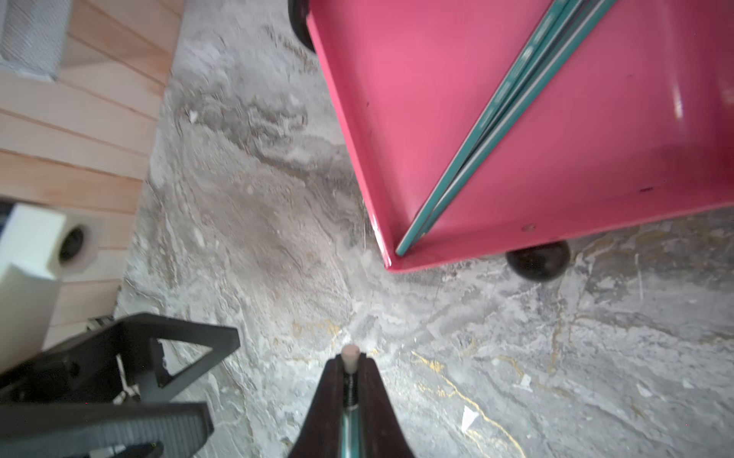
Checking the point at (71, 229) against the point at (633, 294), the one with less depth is the point at (71, 229).
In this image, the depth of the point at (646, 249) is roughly 15.6 cm.
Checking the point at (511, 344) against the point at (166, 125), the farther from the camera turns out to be the point at (166, 125).
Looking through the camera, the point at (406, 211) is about 17.5 cm away.
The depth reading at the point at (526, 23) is 13.7 cm.
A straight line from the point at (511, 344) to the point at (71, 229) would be 27.1 cm long.
